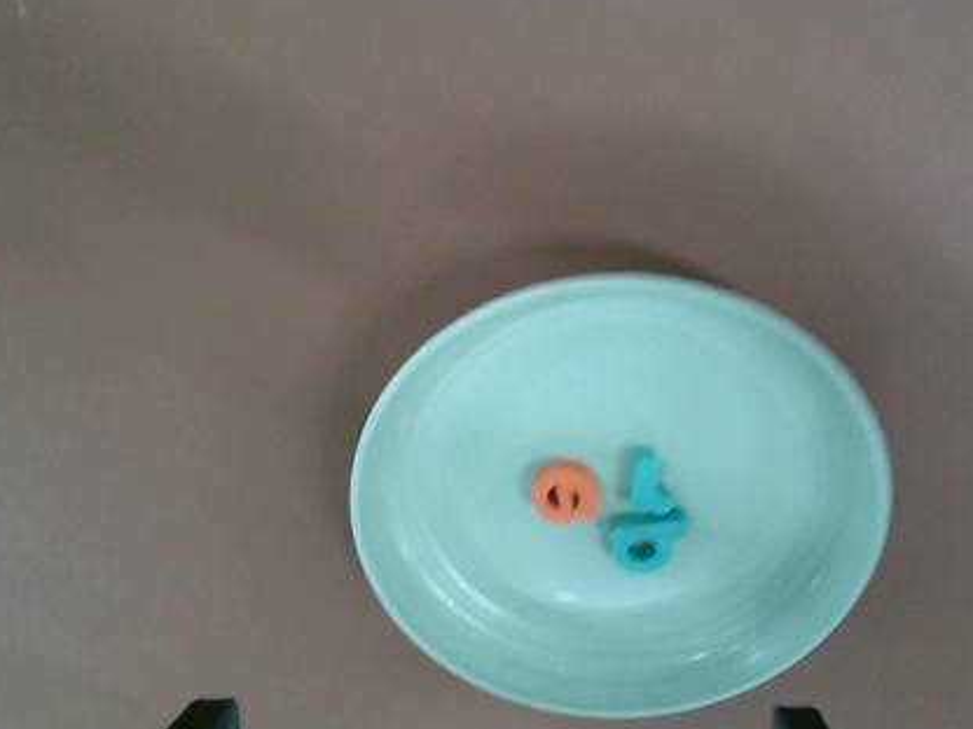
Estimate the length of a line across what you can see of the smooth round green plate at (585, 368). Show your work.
Physical size ≈ 19.7 cm
Edge pixels: (352, 495), (889, 495)
Size in the image = 889 − 352 = 537 px
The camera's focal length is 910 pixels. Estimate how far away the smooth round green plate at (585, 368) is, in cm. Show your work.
Distance from the camera = focal length × physical size ÷ size in the image = 910 × 19.7 ÷ 537 = 33.4 cm
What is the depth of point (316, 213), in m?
0.31
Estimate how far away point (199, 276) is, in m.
0.32
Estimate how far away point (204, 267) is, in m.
0.32
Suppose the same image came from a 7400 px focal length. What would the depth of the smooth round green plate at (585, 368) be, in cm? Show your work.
Distance from the camera = focal length × physical size ÷ size in the image = 7400 × 19.7 ÷ 537 = 271.5 cm
